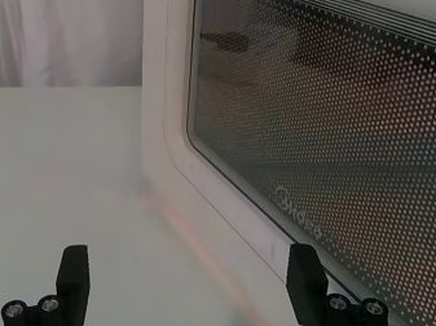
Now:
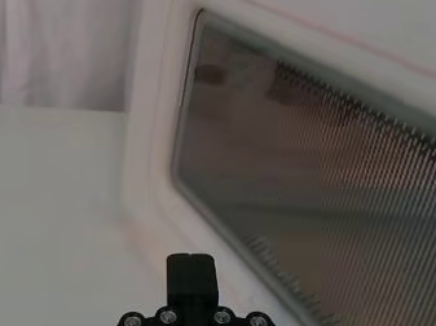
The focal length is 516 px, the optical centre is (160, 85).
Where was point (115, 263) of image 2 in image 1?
[139, 229]
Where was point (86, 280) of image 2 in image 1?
[109, 247]
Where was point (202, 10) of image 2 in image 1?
out of view
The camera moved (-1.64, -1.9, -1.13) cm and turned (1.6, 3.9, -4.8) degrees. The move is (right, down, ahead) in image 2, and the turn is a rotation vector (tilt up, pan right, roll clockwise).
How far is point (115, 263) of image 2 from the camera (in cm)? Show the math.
In image 1: (139, 229)
Lens distortion: small
Corrected for the turn = (139, 229) rotated by (-1.6, -3.9, 4.8) degrees = (91, 242)
Shift in x = 91 − 115 = -24 px
Pixels from centre = 91 − 160 = -69 px
Depth = (focal length × move right − pixels from centre × move ahead) / shift = (516 × (-1.64) − (-69) × (-1.13)) / (-24) = (-846.24 − 77.97) / (-24) = -924.21 / (-24) = 38.5 cm
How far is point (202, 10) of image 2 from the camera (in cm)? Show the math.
In image 1: out of view, so can't triangulate
Depth by eye ≈ 33.6 cm
